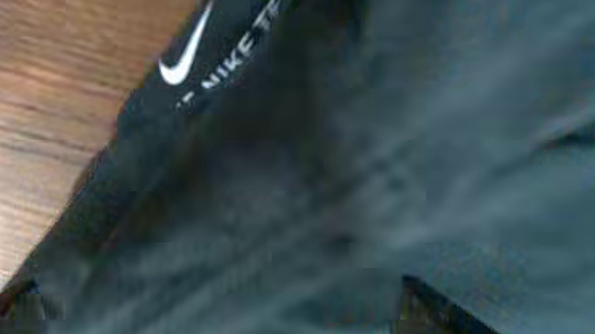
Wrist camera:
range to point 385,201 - 16.0 centimeters.
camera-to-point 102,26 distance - 13.2 centimeters.
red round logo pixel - Red round logo not visible.
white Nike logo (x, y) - 187,57
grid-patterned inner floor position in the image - No grid-patterned inner floor visible.
